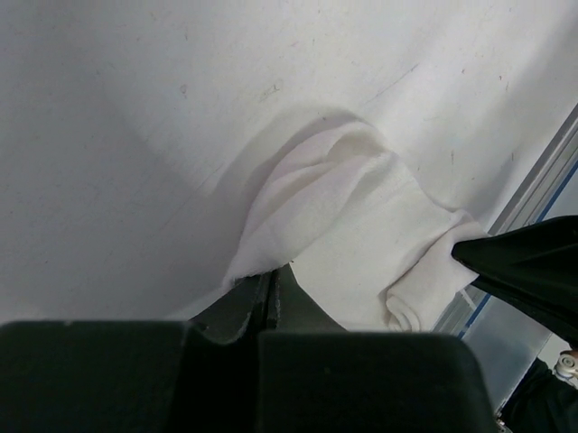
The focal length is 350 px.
Question: For this image, determine the depth of the sock at (343, 225). Measure in inches. Just the number.
Answer: 6.8

Question: Say whether the spot at (237, 108) is located less than 2.8 in from the camera that shot this. True or false?
Answer: False.

Question: camera distance: the spot at (188, 99) less than the spot at (405, 181)? True or false?
Answer: True.

Question: What depth would a depth sensor at the camera report for the spot at (521, 394), in inches? Just the number.
Answer: 37.7

Question: Between the spot at (65, 207) and the spot at (324, 48), which is at greater depth?
Answer: spot at (324, 48)

Question: Has the spot at (152, 160) got more than 2 in of space between it and the camera? True or false?
Answer: True.

Question: How far is the sock at (343, 225) from the spot at (65, 207), in inches? Just the number.
Answer: 4.6

Question: I'm wondering how far the spot at (237, 108) is from the spot at (405, 181). Measure in inches. Just the number.
Answer: 4.1

